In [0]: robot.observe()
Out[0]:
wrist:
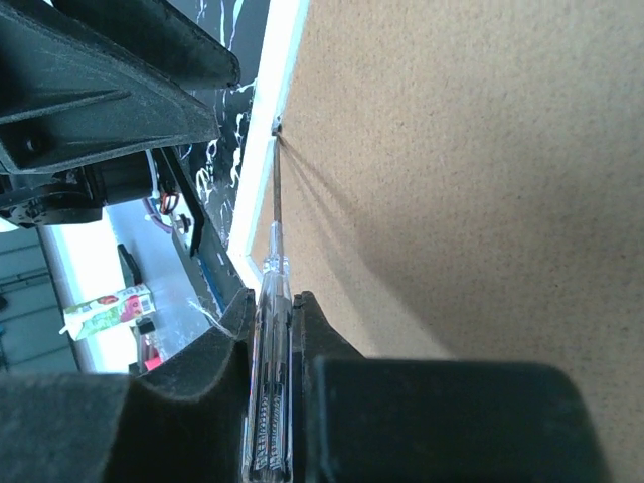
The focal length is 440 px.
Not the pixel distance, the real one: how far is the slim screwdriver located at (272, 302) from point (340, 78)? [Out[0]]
~7.8cm.

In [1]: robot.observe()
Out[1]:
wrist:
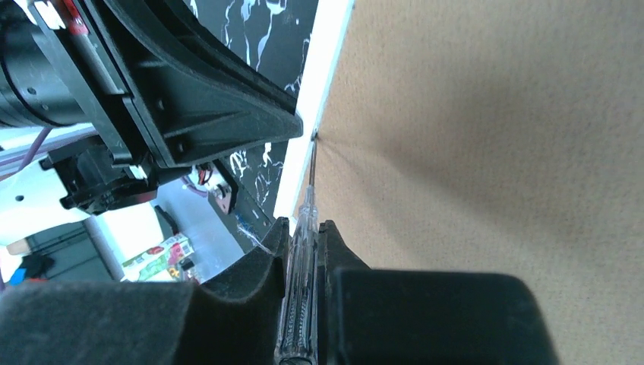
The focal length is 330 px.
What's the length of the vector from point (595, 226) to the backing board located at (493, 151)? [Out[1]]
~4.3cm.

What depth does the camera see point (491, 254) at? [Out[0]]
~11.8cm.

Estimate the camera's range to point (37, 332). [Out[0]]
~223.7cm.

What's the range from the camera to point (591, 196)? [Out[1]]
~11.2cm.

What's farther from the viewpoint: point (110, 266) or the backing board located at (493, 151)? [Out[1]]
Point (110, 266).

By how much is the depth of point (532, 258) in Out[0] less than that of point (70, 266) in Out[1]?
189.4cm.

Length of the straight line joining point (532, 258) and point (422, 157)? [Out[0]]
~4.2cm.

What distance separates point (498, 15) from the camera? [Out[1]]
~11.0cm.

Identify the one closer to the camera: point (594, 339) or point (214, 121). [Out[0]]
Point (594, 339).

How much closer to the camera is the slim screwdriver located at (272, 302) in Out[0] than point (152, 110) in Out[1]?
3.0cm.

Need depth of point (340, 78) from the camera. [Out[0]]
~14.8cm.

